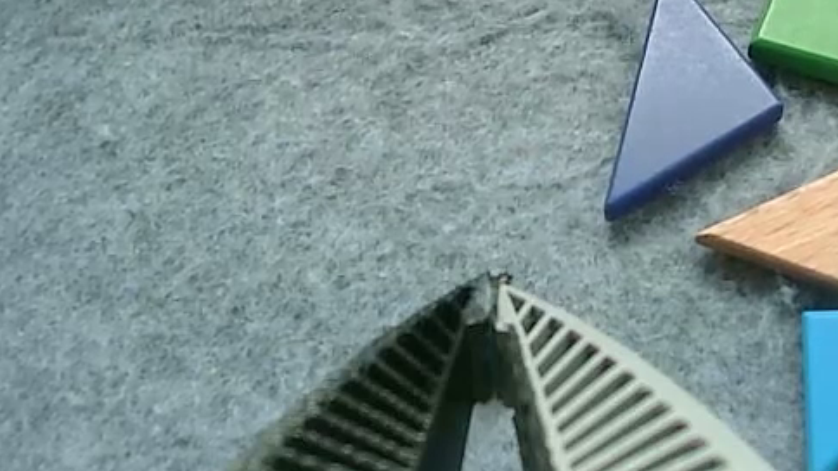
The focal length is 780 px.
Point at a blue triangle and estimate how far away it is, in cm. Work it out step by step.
Pixel: (702, 101)
Endpoints: (632, 92), (771, 126)
Size in the image = sqrt((771 - 632)^2 + (126 - 92)^2) = 143 px
Real size: about 3.2 cm
Distance = focal length * real size / size in the image = 780 * 3.2 / 143 = 17.5 cm
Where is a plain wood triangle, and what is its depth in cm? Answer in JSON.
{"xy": [812, 234], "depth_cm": 15.9}
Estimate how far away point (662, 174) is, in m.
0.17
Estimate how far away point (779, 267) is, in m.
0.16
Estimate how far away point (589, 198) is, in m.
0.18
